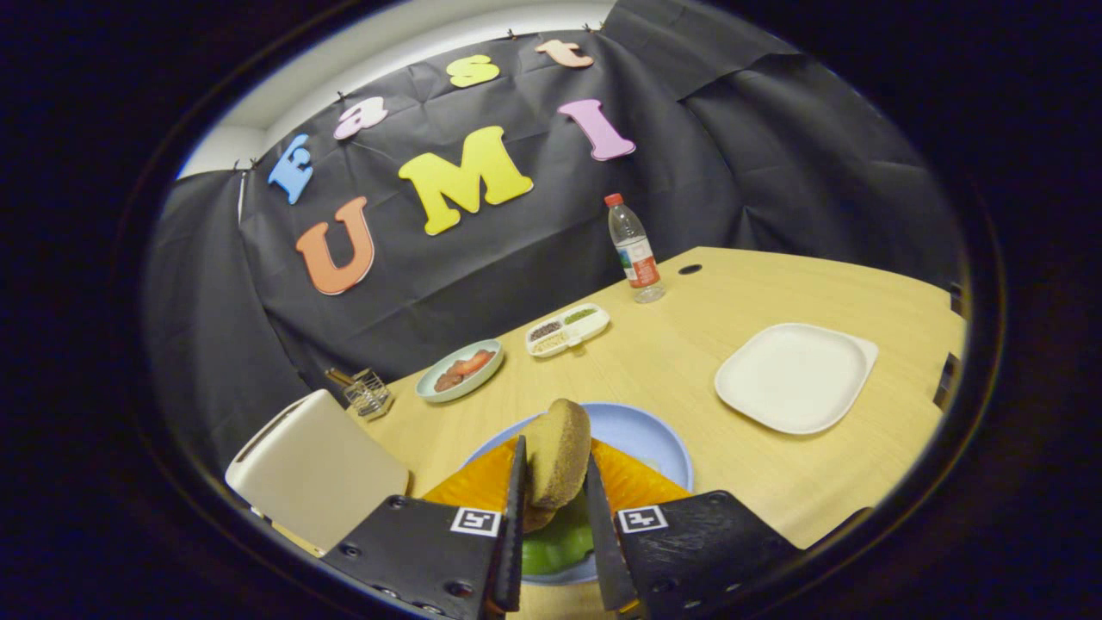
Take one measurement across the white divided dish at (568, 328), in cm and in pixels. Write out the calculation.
True size ~ 17.5 cm
Edge pixels: (525, 348), (607, 312)
Size in the image = sqrt((607 - 525)**2 + (348 - 312)**2) = 90 px
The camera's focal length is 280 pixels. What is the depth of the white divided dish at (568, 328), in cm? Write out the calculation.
Depth = focal length * true size / size in the image = 280 * 17.5 / 90 = 54.4 cm
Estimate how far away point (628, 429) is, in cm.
21.6
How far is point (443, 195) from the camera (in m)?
0.718
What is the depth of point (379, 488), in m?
0.177
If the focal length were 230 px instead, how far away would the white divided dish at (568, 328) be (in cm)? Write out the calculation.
Depth = focal length * true size / size in the image = 230 * 17.5 / 90 = 44.7 cm
